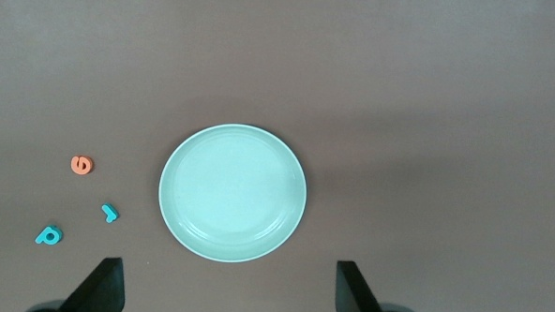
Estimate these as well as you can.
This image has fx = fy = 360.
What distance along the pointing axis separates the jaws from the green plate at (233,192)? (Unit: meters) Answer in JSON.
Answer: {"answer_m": 0.342}
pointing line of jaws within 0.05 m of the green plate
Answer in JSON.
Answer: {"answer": false}
